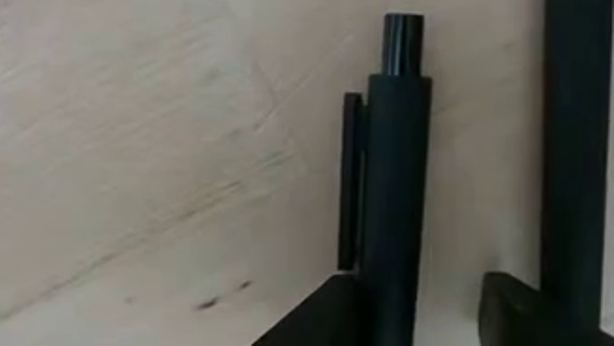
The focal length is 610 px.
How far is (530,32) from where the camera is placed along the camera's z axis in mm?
92

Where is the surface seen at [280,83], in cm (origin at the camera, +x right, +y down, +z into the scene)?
(-0.4, -1.4, 9.7)

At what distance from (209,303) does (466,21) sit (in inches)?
2.51

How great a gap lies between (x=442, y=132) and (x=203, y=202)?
0.134 ft

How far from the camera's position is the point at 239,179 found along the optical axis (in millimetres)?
102

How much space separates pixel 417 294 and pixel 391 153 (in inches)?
1.03

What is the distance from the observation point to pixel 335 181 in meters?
0.10

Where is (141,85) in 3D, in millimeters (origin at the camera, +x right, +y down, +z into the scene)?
(-26, -14, 100)

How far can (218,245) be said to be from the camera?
0.344 ft

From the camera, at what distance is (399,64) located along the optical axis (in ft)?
0.30

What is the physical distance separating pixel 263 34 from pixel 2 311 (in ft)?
0.23

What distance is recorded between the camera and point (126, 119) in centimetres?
10.1

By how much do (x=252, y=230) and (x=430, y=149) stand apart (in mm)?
33

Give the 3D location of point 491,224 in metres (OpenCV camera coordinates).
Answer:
(0.030, 0.008, 0.097)

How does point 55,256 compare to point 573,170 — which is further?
point 55,256

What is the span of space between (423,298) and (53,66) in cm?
7.1

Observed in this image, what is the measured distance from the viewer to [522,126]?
9.4 centimetres

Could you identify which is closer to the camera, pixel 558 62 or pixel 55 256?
pixel 558 62

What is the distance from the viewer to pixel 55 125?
10.3cm

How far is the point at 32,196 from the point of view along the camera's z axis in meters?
0.11
